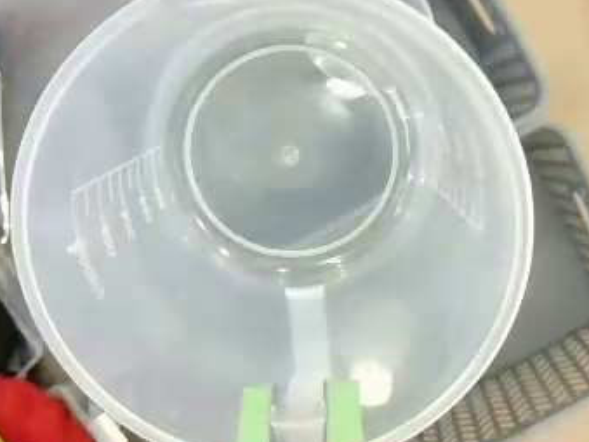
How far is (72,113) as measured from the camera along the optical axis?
4.37 inches

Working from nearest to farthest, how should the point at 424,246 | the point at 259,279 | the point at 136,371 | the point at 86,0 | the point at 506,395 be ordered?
the point at 136,371, the point at 424,246, the point at 259,279, the point at 506,395, the point at 86,0

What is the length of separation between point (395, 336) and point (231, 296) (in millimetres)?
52

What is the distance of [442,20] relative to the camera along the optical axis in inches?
21.95

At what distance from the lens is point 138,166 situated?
154 millimetres

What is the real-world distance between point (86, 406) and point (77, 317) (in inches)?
61.26

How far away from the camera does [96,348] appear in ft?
0.392

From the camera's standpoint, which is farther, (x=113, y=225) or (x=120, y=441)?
(x=120, y=441)

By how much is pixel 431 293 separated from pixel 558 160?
39.3 centimetres

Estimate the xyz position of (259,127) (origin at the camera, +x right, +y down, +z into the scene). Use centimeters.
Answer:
(-1.0, -2.8, 18.6)

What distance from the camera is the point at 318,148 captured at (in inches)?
7.45

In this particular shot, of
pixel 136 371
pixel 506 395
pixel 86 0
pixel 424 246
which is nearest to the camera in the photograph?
pixel 136 371

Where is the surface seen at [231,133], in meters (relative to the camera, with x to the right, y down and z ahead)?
(-0.018, -0.026, 0.186)

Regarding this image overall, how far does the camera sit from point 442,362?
12.3 centimetres

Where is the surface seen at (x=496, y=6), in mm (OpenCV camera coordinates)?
(152, -160, 438)

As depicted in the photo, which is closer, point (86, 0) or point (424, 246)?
point (424, 246)

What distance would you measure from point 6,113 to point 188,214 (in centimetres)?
163.6

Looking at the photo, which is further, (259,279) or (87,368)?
(259,279)

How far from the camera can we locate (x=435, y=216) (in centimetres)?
16.0

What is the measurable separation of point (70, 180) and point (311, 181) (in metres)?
0.088

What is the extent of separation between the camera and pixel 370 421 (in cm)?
12.3

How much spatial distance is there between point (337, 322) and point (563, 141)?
1.145 feet

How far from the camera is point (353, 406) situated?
0.409 ft
